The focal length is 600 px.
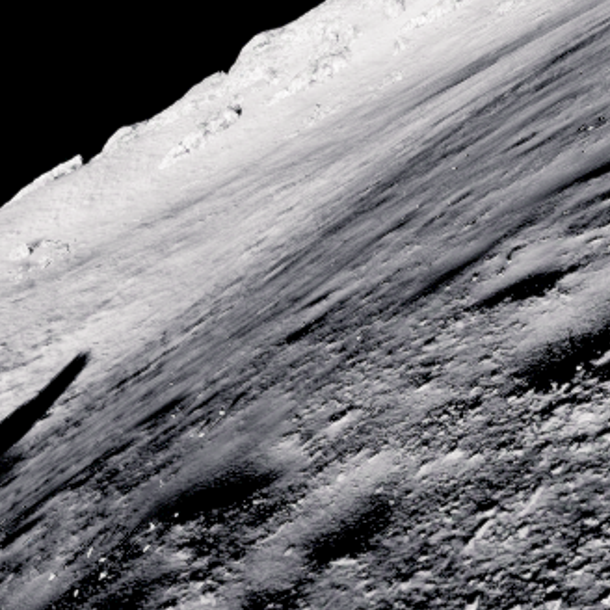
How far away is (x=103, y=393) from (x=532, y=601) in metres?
20.9

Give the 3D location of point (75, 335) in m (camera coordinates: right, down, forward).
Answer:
(-13.64, 1.49, 37.21)

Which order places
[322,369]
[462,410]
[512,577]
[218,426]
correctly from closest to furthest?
1. [512,577]
2. [462,410]
3. [322,369]
4. [218,426]

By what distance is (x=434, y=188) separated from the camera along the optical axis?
32.9 ft

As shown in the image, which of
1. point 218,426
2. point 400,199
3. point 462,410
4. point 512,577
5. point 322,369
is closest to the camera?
point 512,577

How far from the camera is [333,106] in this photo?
60.9m

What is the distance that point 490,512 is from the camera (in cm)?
243

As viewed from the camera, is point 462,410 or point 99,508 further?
point 99,508

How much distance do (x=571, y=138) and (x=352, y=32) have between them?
73.3m

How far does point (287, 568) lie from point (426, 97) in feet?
122

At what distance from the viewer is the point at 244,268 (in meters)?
24.8

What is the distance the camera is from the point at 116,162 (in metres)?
79.0

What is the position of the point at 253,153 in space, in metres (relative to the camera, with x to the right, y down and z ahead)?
(-5.46, -16.73, 63.13)

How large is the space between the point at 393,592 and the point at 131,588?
1.80 m

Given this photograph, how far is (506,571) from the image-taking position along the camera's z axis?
2.14m

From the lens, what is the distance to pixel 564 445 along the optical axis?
98.9 inches

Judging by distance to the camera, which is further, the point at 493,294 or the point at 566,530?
the point at 493,294

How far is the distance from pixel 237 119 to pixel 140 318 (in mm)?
47806

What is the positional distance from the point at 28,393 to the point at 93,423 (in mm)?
20333

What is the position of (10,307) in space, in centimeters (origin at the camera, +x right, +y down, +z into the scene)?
(-2525, -25, 5346)

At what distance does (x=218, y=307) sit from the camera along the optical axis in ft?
63.1

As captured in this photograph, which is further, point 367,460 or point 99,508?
point 99,508

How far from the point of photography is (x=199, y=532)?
3665 mm
